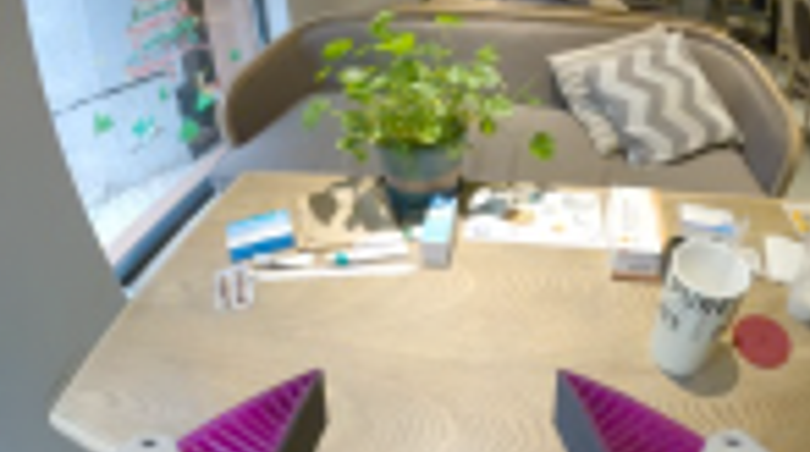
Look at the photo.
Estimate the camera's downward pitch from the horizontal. approx. 35 degrees
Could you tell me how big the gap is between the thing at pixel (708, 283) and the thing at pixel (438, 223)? approx. 28.0 centimeters
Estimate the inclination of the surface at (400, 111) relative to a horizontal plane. approx. 63 degrees
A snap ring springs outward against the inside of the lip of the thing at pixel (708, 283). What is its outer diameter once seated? approx. 8.2 centimeters
